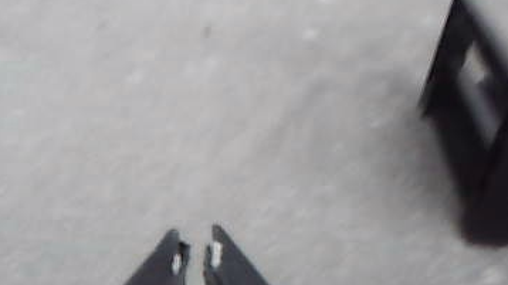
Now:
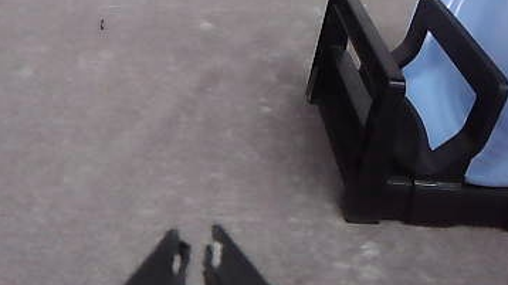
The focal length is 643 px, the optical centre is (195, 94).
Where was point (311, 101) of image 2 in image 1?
[424, 116]
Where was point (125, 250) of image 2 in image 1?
hidden
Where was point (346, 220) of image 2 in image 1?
[467, 243]
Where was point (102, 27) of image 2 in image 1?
[208, 34]
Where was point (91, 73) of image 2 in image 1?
[198, 80]
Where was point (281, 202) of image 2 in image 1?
[396, 220]
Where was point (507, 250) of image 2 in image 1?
out of view
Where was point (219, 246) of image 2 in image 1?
on the gripper
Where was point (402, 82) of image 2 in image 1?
out of view
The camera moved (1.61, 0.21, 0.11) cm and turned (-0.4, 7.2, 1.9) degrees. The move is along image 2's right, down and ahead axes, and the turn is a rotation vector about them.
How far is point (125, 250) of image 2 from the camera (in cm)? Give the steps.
Match in image 1: hidden, so can't triangulate
Depth ≈ 28.5 cm
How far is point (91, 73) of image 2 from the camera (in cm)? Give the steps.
Match in image 1: (198, 80)
Lens distortion: small
With the camera's turn undone = (198, 80) rotated by (0.4, -7.2, -1.9) degrees = (116, 77)
Shift in x = 116 − 91 = 25 px
Pixels from centre = 116 − 195 = -79 px
Depth = (focal length × move right − pixels from centre × move ahead) ÷ shift = (643 × 1.61 − (-79) × 0.11) ÷ 25 = (1035.23 − (-8.69)) ÷ 25 = 1043.92 ÷ 25 = 41.8 cm
